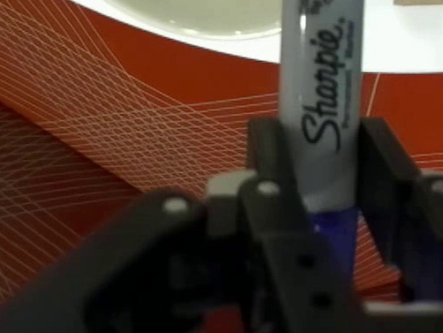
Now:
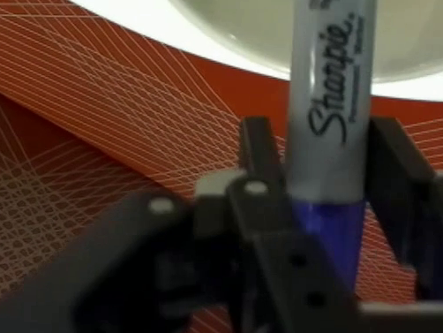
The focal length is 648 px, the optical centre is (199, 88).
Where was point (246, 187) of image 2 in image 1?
on the gripper
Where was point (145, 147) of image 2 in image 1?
[36, 95]
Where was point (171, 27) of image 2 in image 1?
out of view
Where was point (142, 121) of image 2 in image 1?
[35, 69]
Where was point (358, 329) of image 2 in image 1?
on the gripper
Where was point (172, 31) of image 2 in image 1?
out of view
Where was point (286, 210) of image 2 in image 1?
on the gripper
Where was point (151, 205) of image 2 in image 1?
on the gripper
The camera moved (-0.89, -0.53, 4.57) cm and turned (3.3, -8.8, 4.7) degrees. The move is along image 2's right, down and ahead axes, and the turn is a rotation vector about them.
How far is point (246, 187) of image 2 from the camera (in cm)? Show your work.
In image 1: it moves with the camera, so can't triangulate
Depth ≈ 12.7 cm
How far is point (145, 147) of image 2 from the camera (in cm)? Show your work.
In image 1: (36, 95)
Lens distortion: small
With the camera's turn undone = (36, 95) rotated by (-3.3, 8.8, -4.7) degrees = (141, 141)
Parallax in y = 141 − 147 = -6 px, too small to triangulate
Depth ≈ 86.2 cm
